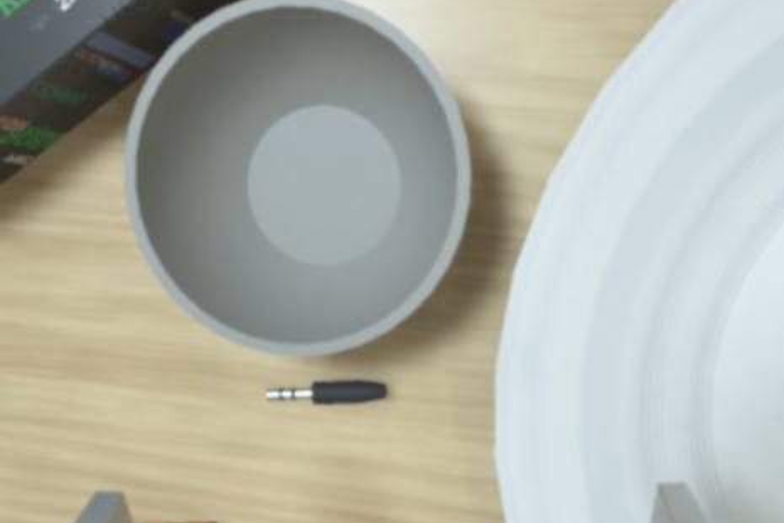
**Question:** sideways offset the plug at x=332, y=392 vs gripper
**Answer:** The left/right displacement of the plug at x=332, y=392 relative to the tool tip is 2.0cm to the left.

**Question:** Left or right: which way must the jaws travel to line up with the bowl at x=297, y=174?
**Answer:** Measured against the claw, the bowl at x=297, y=174 lies left.

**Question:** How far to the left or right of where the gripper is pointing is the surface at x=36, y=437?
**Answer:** The left/right gap between the gripper fingers and the surface at x=36, y=437 measures 11.4cm to the left.

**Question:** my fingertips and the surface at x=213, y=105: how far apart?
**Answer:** The gap between the jaw tips and the surface at x=213, y=105 is about 11.6cm.

